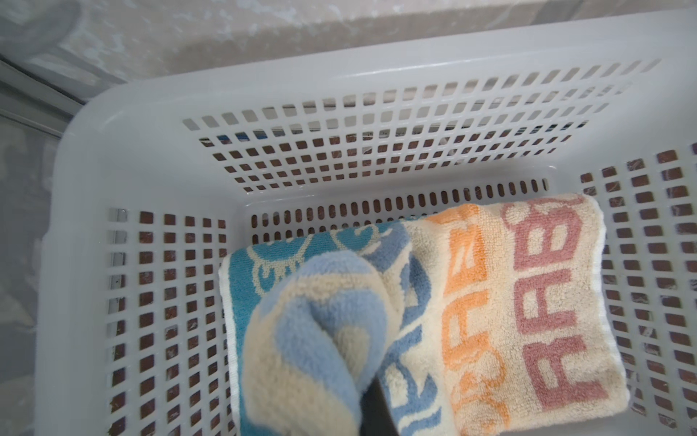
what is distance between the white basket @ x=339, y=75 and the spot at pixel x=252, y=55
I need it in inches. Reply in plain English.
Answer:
roughly 3.8 inches
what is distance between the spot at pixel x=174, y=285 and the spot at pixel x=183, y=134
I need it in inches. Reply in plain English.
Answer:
roughly 3.3 inches
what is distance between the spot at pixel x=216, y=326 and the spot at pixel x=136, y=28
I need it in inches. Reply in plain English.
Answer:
roughly 7.4 inches
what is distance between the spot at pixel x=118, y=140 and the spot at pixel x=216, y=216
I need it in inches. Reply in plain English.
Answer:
roughly 2.9 inches
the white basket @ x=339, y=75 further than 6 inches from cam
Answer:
No.
